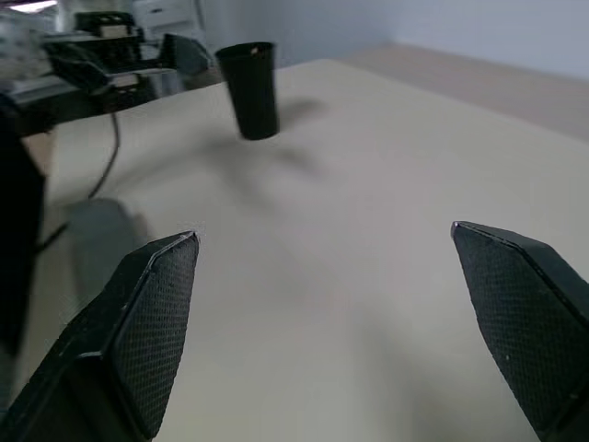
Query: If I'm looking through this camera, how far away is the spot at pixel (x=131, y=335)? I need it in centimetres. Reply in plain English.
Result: Seen from the camera, the spot at pixel (x=131, y=335) lies at a depth of 6 centimetres.
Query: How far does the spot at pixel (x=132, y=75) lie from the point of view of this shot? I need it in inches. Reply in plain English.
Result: The distance between the lens and the spot at pixel (x=132, y=75) is 13 inches.
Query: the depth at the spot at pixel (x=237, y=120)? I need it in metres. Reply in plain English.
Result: Looking through the camera, the spot at pixel (x=237, y=120) is about 0.50 metres away.
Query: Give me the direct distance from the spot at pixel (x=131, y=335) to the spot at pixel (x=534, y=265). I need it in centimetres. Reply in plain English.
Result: Taking depth into account, the spot at pixel (x=131, y=335) and the spot at pixel (x=534, y=265) are 8 centimetres apart.
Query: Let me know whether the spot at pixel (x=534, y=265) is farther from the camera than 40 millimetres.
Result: yes
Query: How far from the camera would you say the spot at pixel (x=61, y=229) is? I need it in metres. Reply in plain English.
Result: Relative to the camera, the spot at pixel (x=61, y=229) sits at a depth of 0.40 metres.
